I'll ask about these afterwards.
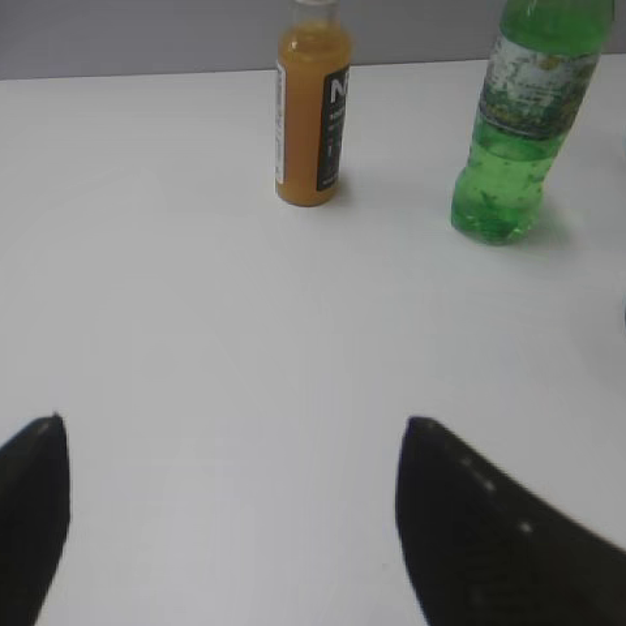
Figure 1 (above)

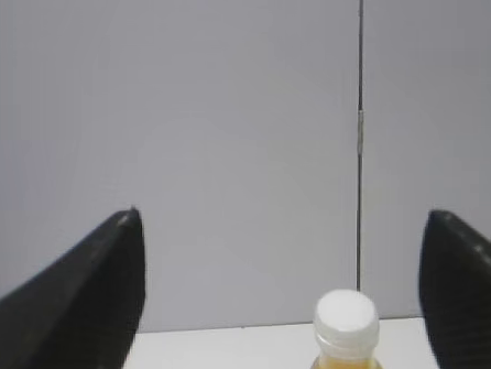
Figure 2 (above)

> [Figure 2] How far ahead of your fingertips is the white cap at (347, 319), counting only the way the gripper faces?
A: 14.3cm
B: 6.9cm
A
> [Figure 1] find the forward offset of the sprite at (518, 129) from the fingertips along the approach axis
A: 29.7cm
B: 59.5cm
A
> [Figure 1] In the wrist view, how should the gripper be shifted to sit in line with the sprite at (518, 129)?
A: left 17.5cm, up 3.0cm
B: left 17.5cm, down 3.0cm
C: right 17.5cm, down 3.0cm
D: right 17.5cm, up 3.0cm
D
